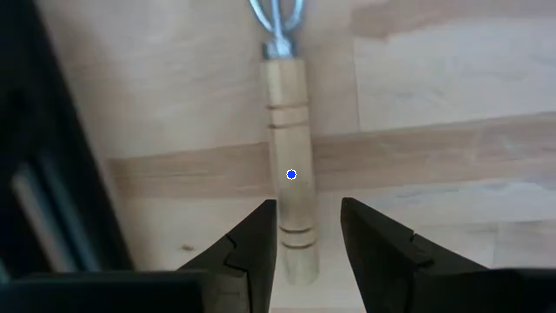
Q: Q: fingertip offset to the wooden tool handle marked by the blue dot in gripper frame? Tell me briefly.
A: 0.6 cm left, 1.4 cm up and 0.2 cm forward, gripper frame.
